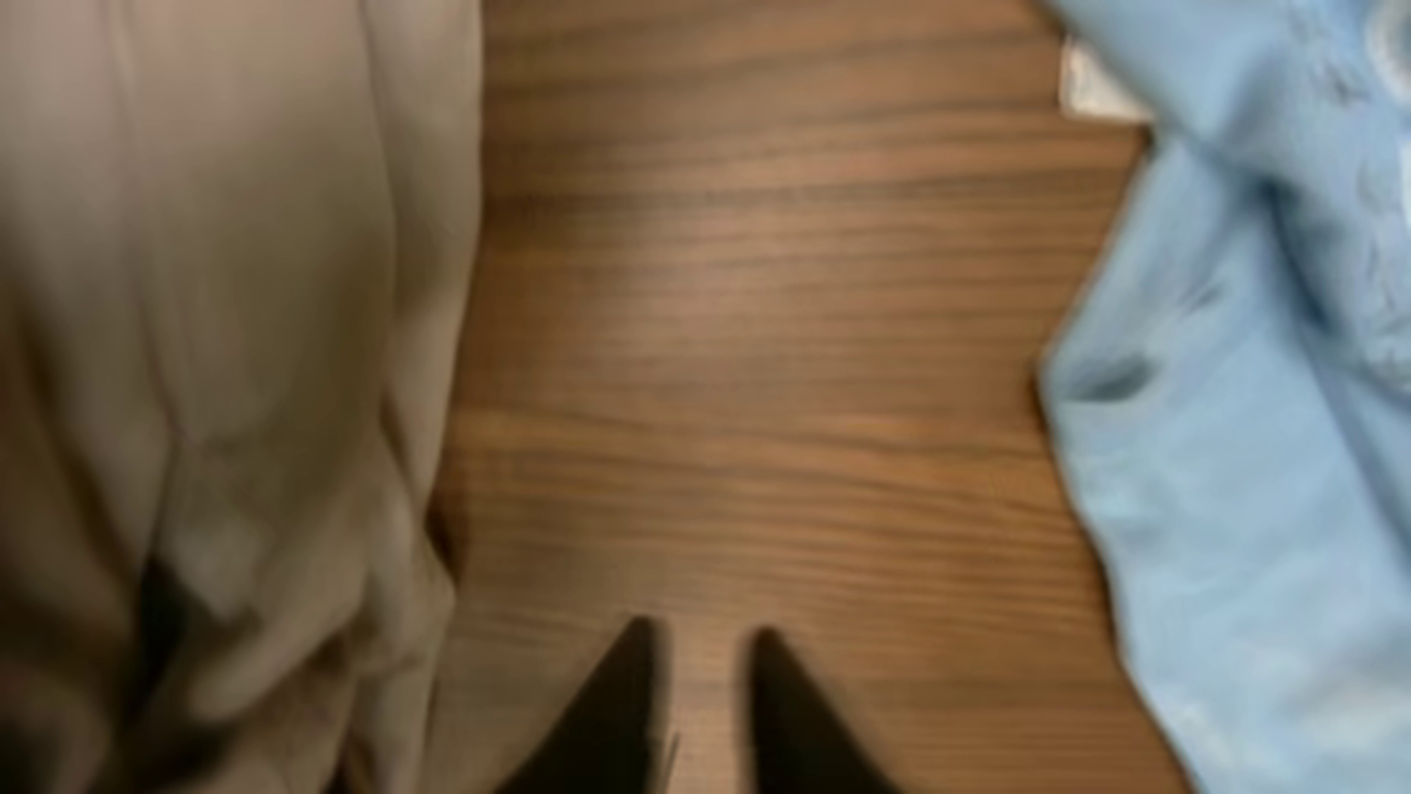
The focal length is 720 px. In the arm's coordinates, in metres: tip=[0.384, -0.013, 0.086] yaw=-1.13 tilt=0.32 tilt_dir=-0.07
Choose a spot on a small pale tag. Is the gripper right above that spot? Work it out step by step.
Small pale tag: pixel (1099, 100)
Spot straight below the gripper: (646, 461)
Gap right in the picture ≈ 0.120 m
Gap up in the picture ≈ 0.095 m
Picture right, in the arm's axes = (cos(yaw), sin(yaw)) = (cos(-1.13), sin(-1.13)) = (0.427, -0.904)
Picture up, in the arm's axes = (-sin(yaw), cos(yaw)) = (0.904, 0.427)
Move = gap right * picture right + gap up * picture up = 0.120 * (0.427, -0.904) + 0.095 * (0.904, 0.427) = (0.137, -0.068) m
Target = tip + move = (0.384, -0.013) + (0.137, -0.068) = (0.521, -0.081) m
Length of the move = sqrt(0.137^2 + (-0.068)^2) = 0.153 m
Lined up (within 0.02 m)? 0.153 >= 0.02, so no
